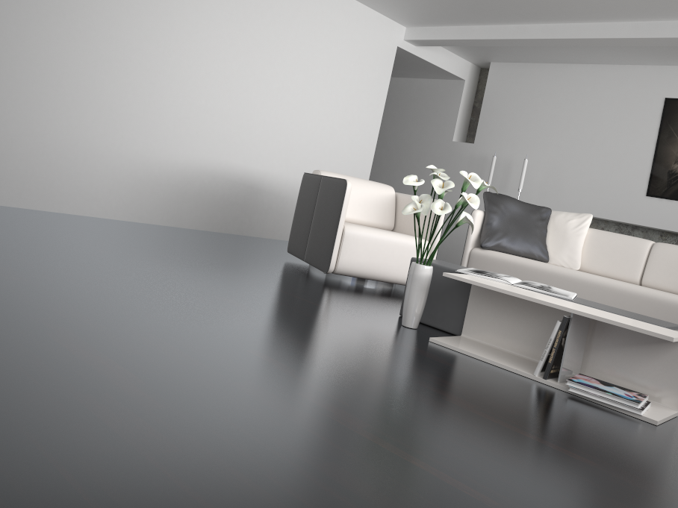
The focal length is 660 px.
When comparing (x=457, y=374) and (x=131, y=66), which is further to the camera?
(x=131, y=66)

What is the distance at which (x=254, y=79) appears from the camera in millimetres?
5704

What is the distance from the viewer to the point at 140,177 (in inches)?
202

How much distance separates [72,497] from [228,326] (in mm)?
1373

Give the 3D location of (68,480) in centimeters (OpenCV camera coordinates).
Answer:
(-46, 38, 117)

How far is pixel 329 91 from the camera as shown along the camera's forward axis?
6.38 metres

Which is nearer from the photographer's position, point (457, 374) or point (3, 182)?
point (457, 374)

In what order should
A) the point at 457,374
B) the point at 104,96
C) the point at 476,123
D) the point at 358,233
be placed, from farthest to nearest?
the point at 476,123
the point at 104,96
the point at 358,233
the point at 457,374

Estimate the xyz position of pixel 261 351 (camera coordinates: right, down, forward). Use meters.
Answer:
(-0.26, 0.32, 2.24)

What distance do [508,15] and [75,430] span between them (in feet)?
18.3

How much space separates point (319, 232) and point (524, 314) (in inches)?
67.2

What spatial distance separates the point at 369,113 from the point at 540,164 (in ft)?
6.64

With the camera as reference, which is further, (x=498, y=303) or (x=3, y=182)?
(x=3, y=182)

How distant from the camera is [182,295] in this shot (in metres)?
2.86

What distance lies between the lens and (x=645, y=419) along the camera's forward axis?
2.44 m

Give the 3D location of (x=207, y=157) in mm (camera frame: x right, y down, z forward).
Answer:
(-1122, -823, 5539)

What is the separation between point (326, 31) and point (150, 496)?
562cm

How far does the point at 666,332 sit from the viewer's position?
2.51 metres

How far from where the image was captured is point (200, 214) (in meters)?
5.63

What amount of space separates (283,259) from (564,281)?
1975 mm

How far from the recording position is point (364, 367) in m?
2.33

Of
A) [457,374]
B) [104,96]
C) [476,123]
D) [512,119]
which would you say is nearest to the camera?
[457,374]

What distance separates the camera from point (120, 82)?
4829 mm
